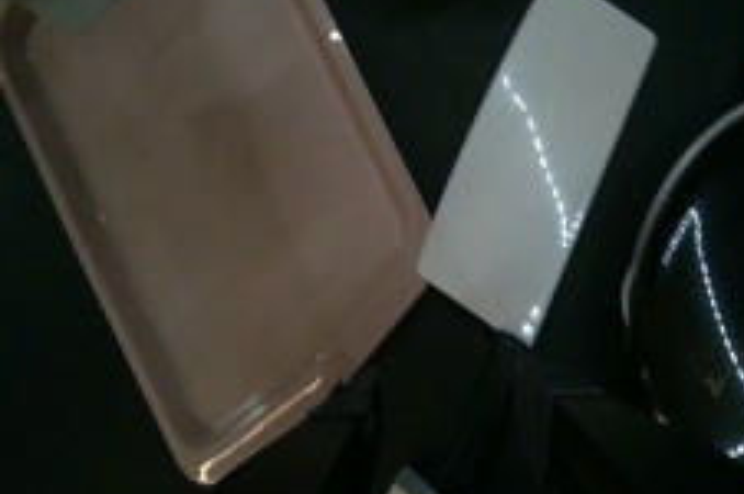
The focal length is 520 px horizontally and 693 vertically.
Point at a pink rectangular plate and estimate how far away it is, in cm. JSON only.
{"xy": [225, 182], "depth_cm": 25.3}
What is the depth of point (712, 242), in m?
0.178
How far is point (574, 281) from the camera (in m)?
0.219
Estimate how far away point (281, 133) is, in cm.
24.6
